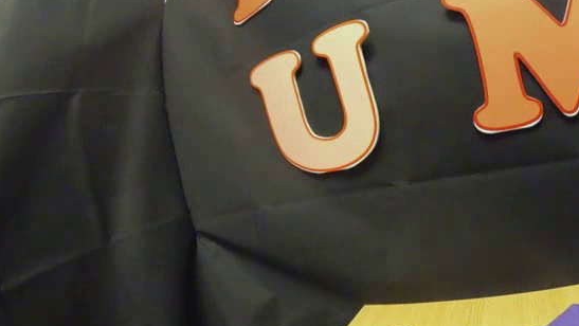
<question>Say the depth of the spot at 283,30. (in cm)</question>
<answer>73.7 centimeters</answer>
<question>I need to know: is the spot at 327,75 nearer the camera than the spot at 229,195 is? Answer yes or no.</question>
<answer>Yes</answer>
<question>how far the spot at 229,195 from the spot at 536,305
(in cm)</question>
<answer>78.4 centimeters</answer>
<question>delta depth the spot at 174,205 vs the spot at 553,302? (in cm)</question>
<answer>42.7 centimeters</answer>
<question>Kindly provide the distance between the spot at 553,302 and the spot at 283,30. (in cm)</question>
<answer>90.0 centimeters</answer>
